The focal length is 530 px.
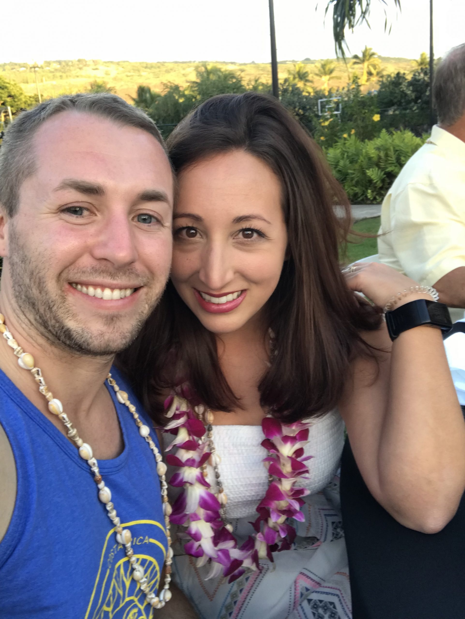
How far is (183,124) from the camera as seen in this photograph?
2.08 m

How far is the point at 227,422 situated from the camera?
2166 millimetres

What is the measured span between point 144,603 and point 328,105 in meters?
19.1

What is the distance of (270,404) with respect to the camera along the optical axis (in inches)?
83.5

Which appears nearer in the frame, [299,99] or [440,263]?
[440,263]

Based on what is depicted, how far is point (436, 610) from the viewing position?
4.35 feet

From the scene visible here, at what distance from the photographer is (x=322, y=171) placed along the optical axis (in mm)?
2115

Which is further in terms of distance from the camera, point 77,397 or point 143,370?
point 143,370

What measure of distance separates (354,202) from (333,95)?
13049 millimetres

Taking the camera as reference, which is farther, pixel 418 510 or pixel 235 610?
pixel 235 610

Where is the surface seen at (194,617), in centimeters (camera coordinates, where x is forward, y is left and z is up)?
(197, 14, -115)

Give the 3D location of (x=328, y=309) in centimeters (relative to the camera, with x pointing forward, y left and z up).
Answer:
(215, -39, 0)

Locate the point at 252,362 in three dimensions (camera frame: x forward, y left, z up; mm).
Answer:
(2287, -87, -232)

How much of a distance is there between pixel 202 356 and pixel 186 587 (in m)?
0.91

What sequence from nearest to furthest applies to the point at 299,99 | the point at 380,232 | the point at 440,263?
1. the point at 440,263
2. the point at 380,232
3. the point at 299,99

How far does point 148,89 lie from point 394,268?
23579mm

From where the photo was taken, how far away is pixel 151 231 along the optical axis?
165 cm

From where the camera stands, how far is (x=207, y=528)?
2035 millimetres

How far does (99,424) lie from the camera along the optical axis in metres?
1.66

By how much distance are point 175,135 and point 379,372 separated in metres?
1.23

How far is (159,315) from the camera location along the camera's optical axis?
7.33 ft

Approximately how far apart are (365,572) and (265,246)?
3.60 feet

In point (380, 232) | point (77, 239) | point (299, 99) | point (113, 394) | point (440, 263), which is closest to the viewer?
point (77, 239)
